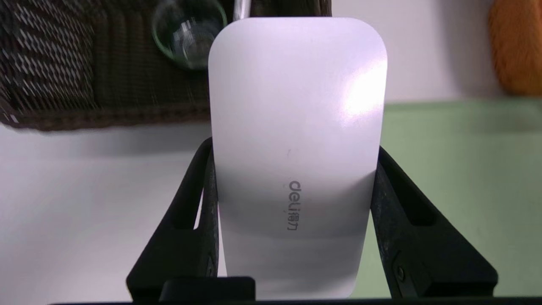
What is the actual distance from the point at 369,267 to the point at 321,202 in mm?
230

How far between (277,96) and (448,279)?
77 mm

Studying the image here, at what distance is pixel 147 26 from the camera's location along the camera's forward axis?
0.337m

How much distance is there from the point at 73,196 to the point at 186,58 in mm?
210

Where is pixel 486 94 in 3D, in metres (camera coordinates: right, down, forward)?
(0.271, -0.076, 0.338)

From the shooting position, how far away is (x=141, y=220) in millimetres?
314

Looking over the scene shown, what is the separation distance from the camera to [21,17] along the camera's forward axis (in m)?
0.255

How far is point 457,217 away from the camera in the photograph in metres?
0.312

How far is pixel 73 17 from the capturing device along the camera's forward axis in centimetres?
30.5

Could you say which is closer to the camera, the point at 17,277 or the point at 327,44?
the point at 327,44

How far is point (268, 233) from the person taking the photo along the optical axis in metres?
0.124

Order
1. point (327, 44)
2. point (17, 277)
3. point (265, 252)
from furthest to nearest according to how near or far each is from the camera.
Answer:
point (17, 277) → point (265, 252) → point (327, 44)

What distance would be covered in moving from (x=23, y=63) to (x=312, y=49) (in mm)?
291

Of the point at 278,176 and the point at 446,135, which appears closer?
the point at 278,176

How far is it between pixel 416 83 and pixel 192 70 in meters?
0.279

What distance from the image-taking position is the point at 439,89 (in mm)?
339

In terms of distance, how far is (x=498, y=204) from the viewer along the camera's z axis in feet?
1.030

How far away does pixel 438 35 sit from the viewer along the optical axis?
1.157ft

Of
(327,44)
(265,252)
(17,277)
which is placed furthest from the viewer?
(17,277)

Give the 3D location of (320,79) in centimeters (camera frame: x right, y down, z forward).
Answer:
(1.9, -2.8, 10.2)

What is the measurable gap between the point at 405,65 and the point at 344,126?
0.971 ft

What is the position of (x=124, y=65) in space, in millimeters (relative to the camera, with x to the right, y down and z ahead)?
(-177, -108, 329)
